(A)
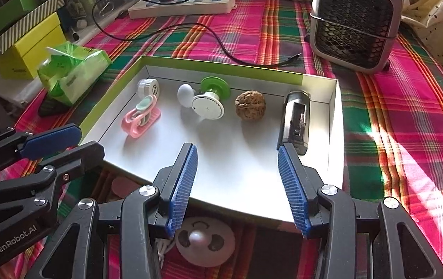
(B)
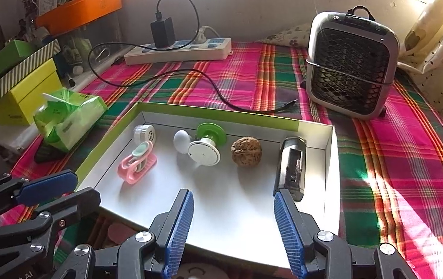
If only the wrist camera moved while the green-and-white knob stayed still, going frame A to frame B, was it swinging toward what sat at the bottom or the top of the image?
the top

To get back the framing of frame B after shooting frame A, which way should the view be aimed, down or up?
up

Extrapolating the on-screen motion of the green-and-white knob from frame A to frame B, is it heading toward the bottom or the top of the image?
the bottom

